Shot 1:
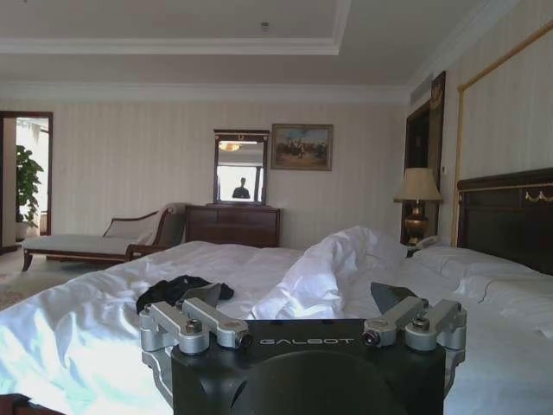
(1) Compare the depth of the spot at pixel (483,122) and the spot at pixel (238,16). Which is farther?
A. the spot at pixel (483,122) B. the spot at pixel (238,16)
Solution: B.
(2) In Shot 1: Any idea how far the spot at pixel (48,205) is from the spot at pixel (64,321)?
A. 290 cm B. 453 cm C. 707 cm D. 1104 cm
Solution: B.
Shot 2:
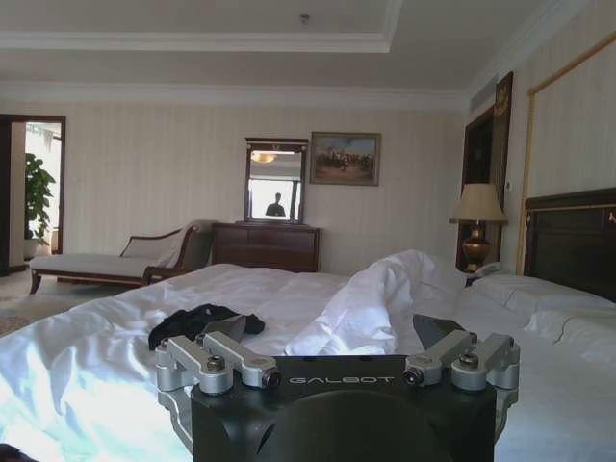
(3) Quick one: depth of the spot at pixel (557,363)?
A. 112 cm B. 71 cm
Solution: A.
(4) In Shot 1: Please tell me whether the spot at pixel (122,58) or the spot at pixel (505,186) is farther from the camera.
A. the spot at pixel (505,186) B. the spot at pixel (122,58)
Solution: B.
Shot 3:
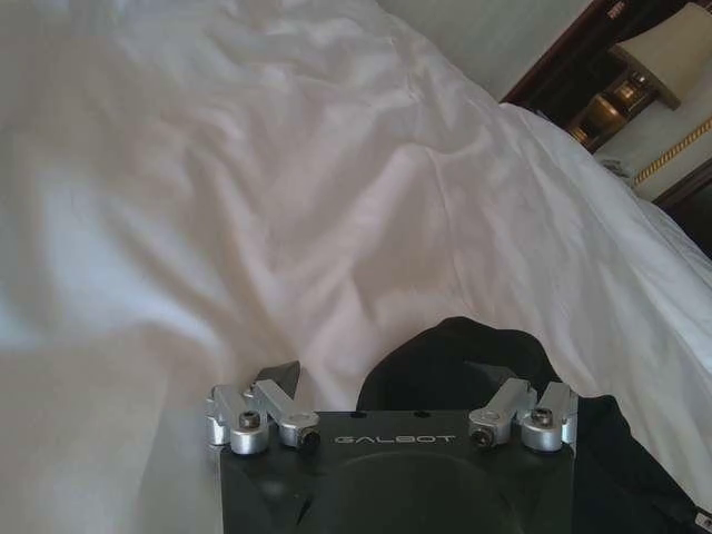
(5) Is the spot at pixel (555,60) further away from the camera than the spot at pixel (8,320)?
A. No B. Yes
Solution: B.
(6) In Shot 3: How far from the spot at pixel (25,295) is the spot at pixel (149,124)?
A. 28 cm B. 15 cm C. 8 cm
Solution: B.
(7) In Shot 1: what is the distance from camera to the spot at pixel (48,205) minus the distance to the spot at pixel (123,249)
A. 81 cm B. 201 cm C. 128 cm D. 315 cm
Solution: A.
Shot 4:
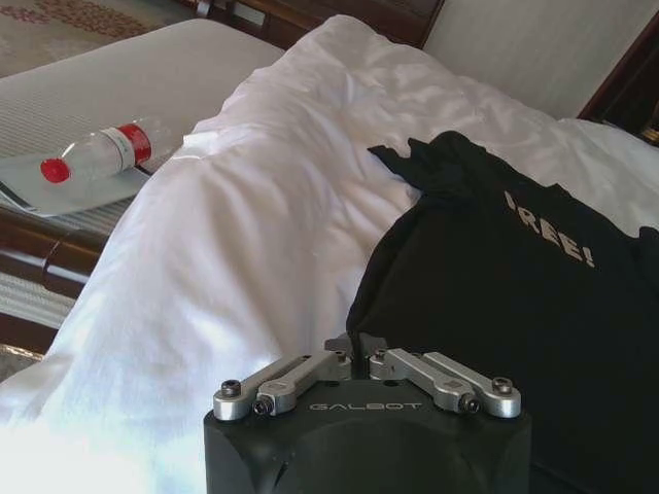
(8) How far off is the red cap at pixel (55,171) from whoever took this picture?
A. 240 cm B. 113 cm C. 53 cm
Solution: C.
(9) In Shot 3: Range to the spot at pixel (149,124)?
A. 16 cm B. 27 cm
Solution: B.
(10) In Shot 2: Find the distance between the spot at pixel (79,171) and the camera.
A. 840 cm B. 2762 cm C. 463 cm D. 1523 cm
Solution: C.
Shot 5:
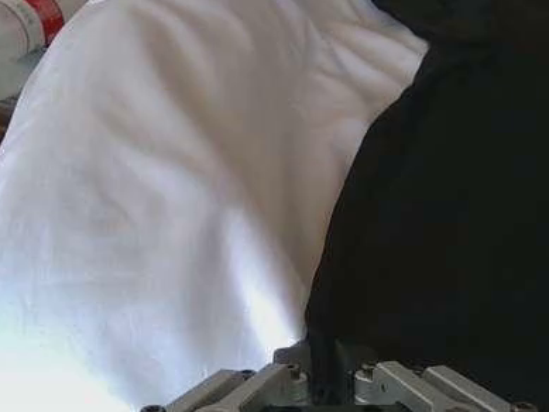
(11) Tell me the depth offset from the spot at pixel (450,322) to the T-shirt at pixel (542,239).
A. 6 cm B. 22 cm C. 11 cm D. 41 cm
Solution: A.
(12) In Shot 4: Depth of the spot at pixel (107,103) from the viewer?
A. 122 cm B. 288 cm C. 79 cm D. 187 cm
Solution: C.
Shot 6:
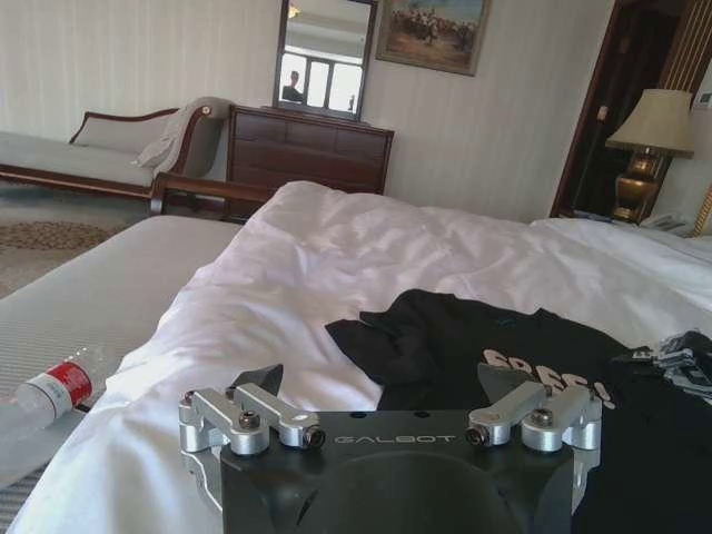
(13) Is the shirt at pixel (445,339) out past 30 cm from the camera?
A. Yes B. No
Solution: A.
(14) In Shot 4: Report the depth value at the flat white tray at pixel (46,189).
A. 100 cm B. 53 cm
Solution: B.
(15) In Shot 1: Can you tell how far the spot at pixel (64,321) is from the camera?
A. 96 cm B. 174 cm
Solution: A.
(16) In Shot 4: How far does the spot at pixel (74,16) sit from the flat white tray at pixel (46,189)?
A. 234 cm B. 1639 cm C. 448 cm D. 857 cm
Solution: A.
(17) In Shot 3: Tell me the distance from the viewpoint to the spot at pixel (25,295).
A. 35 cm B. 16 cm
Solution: B.
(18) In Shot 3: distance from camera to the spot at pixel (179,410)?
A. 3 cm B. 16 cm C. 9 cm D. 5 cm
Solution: B.
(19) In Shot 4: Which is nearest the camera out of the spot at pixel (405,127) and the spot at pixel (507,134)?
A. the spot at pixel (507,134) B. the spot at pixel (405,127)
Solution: B.
